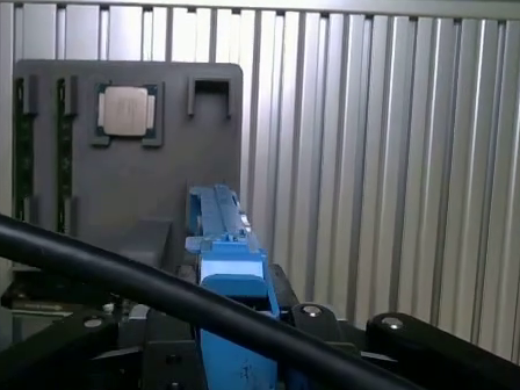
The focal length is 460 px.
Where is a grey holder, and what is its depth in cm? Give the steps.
Position in the image: (127, 156)
Opposite edges: (14, 163), (239, 168)
Size in the image = √((239 − 14)² + (168 − 163)²) = 225 px
Physical size ≈ 19.9 cm
Distance = focal length × physical size ÷ size in the image = 460 × 19.9 ÷ 225 = 40.7 cm
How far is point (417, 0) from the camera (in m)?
0.41
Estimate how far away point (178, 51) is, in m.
0.41
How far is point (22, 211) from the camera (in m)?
0.40
